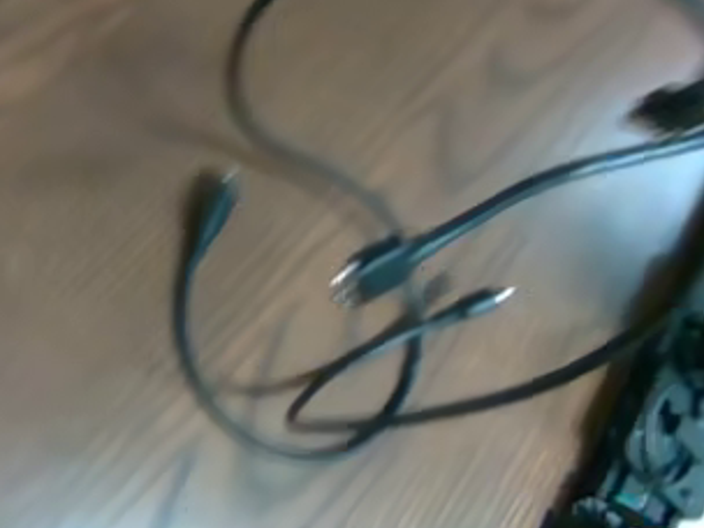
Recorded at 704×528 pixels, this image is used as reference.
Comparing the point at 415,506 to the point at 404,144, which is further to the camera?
the point at 404,144

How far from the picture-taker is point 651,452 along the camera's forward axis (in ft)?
1.640

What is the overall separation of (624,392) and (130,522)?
1.087ft

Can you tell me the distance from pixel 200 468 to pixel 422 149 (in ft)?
0.829

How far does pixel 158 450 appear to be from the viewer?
366 mm

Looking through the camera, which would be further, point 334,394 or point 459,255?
point 459,255

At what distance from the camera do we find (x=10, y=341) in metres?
0.341

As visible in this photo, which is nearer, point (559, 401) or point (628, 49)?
point (559, 401)

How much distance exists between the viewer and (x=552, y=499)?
487 millimetres

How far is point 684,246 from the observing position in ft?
2.007

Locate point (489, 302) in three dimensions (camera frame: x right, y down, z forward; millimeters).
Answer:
(84, 24, 502)

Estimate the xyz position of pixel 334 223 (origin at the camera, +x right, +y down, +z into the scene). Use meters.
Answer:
(-0.012, -0.024, 0.456)

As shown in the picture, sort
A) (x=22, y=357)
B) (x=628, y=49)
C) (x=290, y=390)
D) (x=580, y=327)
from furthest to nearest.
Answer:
(x=628, y=49), (x=580, y=327), (x=290, y=390), (x=22, y=357)

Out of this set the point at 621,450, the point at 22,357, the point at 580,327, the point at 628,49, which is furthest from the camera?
the point at 628,49

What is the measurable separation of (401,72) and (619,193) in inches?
7.52

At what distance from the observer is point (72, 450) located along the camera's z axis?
344 millimetres

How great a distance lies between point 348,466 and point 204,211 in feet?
0.530

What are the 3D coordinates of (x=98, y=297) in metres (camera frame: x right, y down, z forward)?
(-0.130, 0.017, 0.370)

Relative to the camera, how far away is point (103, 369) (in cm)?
36.2

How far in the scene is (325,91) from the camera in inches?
18.83

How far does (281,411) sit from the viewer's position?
0.407 metres

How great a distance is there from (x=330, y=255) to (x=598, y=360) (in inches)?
8.12

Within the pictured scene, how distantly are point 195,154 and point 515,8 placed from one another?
293 millimetres
